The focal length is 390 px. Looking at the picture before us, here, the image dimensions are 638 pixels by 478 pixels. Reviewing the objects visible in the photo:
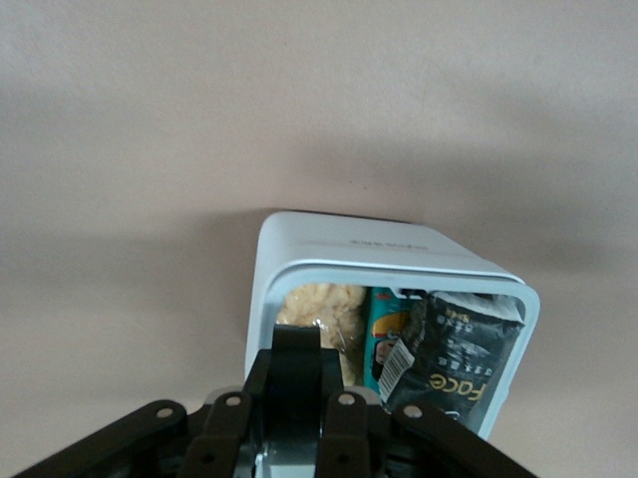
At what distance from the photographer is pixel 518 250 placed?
1.110 feet

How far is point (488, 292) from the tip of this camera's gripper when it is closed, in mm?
110

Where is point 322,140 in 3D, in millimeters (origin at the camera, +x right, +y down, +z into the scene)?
(0, -72, 272)

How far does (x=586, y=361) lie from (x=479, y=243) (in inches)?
8.02

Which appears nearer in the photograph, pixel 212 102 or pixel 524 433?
pixel 212 102

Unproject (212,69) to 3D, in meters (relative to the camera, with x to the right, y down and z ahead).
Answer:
(-0.069, -0.111, 0.244)

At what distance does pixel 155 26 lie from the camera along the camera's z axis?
23.0cm

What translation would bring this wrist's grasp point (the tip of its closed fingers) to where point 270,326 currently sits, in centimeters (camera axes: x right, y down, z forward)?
(-1.3, -2.5, 1.1)

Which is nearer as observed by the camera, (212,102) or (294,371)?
(294,371)

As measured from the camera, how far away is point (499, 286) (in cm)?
20.0

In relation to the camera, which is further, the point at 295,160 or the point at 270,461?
the point at 295,160

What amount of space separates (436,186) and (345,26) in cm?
13.3

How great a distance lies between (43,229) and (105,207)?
0.140 feet

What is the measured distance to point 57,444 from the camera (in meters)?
0.311

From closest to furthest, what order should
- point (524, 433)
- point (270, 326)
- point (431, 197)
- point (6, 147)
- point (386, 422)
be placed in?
point (386, 422), point (270, 326), point (6, 147), point (431, 197), point (524, 433)

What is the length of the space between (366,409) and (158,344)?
0.236 meters

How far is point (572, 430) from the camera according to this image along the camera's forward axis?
0.434 m

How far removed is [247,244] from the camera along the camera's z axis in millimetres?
287

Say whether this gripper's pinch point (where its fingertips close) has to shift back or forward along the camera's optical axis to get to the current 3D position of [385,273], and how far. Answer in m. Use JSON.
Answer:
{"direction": "forward", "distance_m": 0.021}

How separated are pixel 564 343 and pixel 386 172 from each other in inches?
10.52

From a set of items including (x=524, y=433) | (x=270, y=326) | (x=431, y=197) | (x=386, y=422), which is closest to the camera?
(x=386, y=422)

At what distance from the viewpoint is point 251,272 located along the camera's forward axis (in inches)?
11.61

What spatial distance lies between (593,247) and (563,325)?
3.22 inches

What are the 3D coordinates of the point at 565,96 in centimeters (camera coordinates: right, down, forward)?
(19.0, -11.5, 29.9)

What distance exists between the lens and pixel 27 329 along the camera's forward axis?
27.5 centimetres

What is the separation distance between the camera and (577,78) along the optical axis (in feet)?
0.970

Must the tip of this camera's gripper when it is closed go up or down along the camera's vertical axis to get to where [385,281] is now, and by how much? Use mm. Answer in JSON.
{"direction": "up", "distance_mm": 44}
